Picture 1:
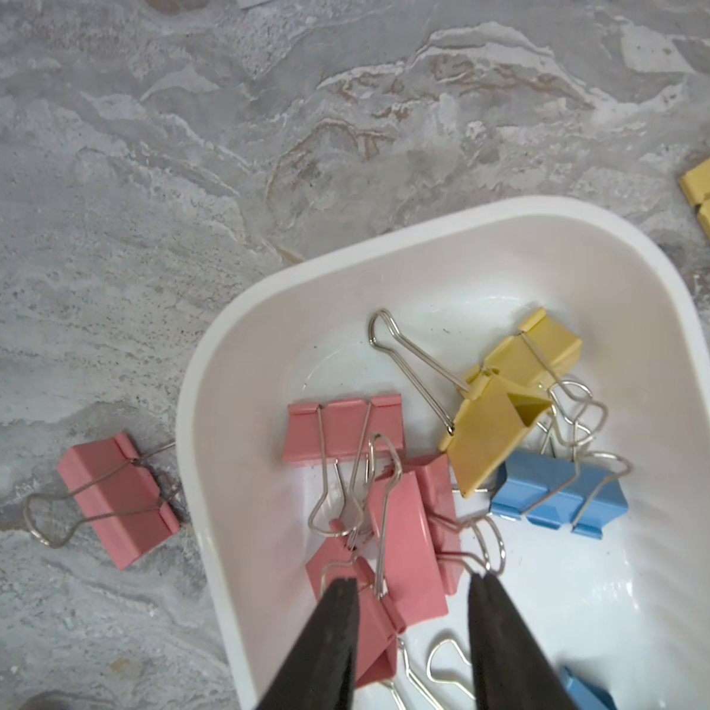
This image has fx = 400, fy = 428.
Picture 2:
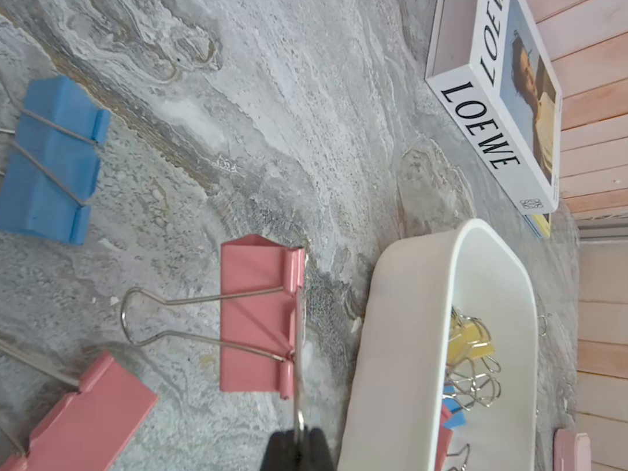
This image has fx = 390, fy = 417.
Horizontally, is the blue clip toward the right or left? Left
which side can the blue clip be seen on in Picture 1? Right
